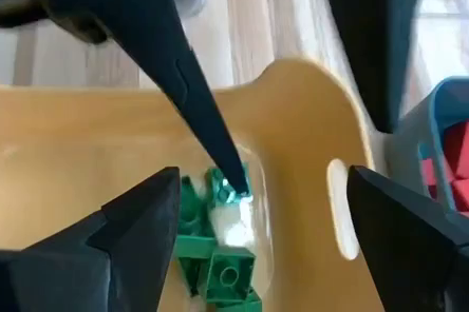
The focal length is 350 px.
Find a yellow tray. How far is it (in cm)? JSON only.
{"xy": [11, 158], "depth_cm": 26.7}
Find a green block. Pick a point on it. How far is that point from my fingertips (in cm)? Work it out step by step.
Where the fingertips would meet: at (261, 184), depth ≈ 10.9 cm
Green block: at (225, 280), depth ≈ 22.8 cm
Forward = object depth - fingertip depth = 22.8 - 10.9 = 11.9 cm
Right of the fingertips ≈ -1.3 cm
Down from the fingertips ≈ 8.5 cm
Straight-line distance = √(forward² + right² + down²) = √(11.9² + (-1.3)² + 8.5²) = 14.7 cm
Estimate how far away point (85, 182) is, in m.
0.272
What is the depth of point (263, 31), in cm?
35.2
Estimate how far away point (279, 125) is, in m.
0.272
